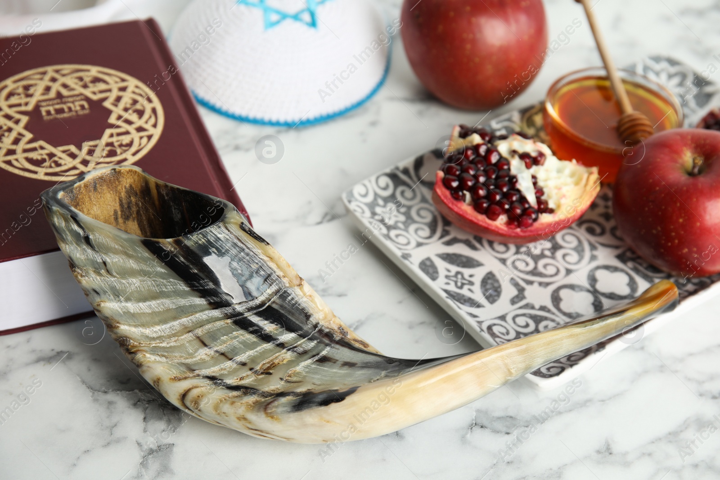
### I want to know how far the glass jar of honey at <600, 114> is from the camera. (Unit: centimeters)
54.7cm, roughly.

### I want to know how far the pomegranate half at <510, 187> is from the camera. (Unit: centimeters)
48.4cm, roughly.

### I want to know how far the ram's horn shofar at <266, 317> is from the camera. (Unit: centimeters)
38.7cm, roughly.

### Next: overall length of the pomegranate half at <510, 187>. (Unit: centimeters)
I make the pomegranate half at <510, 187> about 8.3cm.

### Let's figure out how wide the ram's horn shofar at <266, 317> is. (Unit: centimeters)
Best guess: 7.2cm.

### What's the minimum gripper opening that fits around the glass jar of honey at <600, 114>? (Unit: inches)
Probably around 3.1in.

